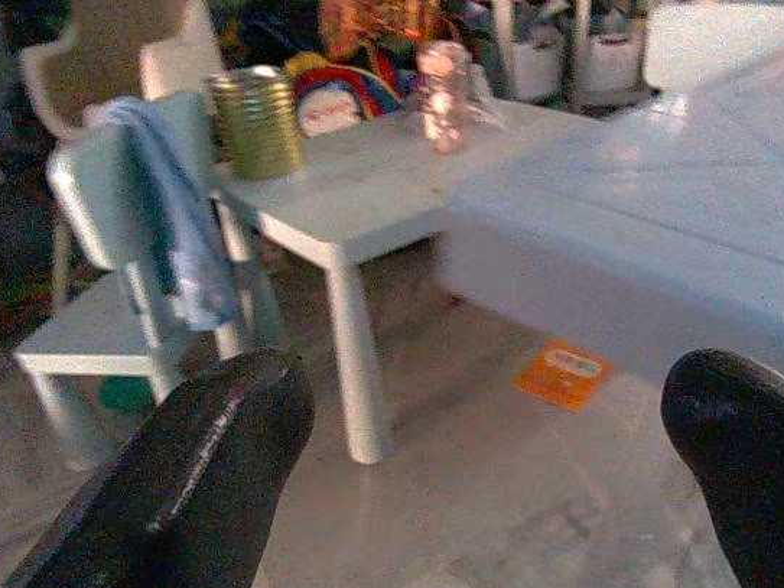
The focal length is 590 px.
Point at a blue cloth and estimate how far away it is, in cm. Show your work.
Location: (189, 246)
Edges: (127, 97), (217, 325)
Span in the image = sqrt((217 - 127)^2 + (325 - 97)^2) = 245 px
True span ≈ 34.5 cm
Distance = focal length * true span / span in the image = 590 * 34.5 / 245 = 83.1 cm
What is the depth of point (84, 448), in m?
1.08
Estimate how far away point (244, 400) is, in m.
0.08
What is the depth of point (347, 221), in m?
0.88
